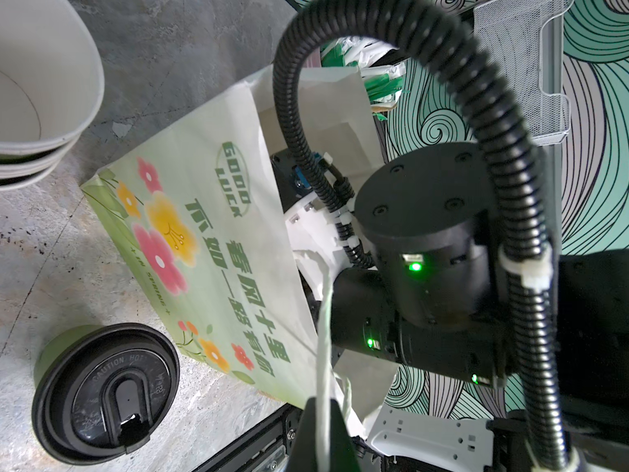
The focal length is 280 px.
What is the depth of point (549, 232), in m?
0.08
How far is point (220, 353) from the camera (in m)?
0.24
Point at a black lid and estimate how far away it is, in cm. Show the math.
Pixel: (106, 389)
Opposite edges: (55, 361), (156, 427)
Span in the image = √((156 − 55)² + (427 − 361)²) = 121 px
Actual span ≈ 8.0 cm
Distance from the camera = focal length × actual span / span in the image = 280 × 8.0 / 121 = 18.5 cm
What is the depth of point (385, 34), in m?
0.07
